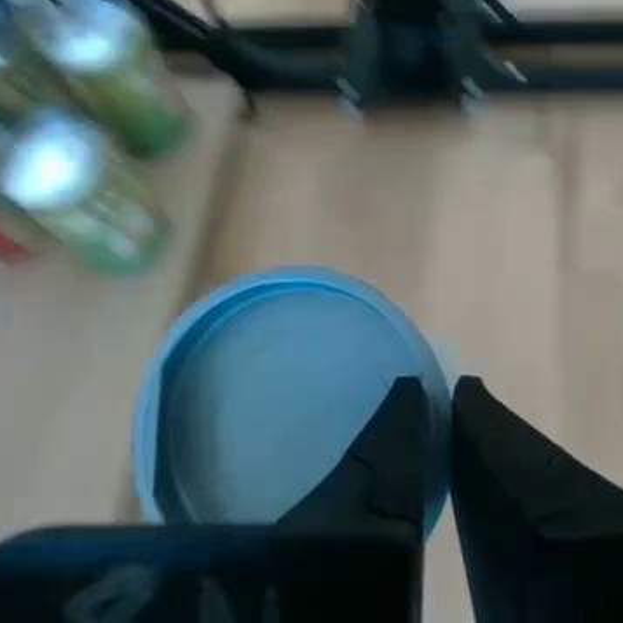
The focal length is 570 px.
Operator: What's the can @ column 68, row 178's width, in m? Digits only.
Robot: 0.063
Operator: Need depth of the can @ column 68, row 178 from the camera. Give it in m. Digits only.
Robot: 0.331
